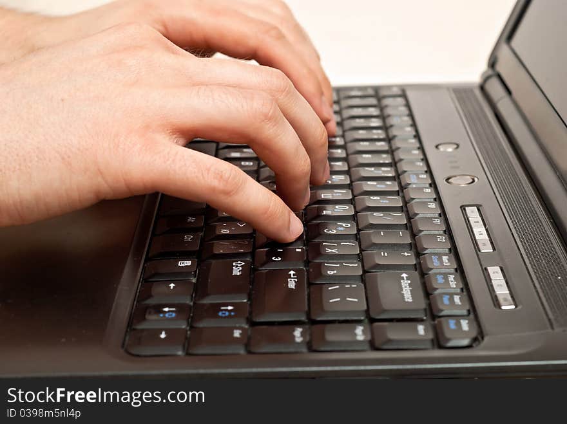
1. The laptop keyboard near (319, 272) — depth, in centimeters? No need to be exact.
Approximately 31 centimeters
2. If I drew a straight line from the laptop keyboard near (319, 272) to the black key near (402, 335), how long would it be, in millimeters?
Approximately 39 millimeters
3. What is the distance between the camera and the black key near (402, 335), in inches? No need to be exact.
Approximately 11 inches
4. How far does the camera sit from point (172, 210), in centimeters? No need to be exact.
Approximately 35 centimeters
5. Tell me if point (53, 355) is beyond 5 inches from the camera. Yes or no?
Yes
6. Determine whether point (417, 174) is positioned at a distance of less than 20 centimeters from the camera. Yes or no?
No
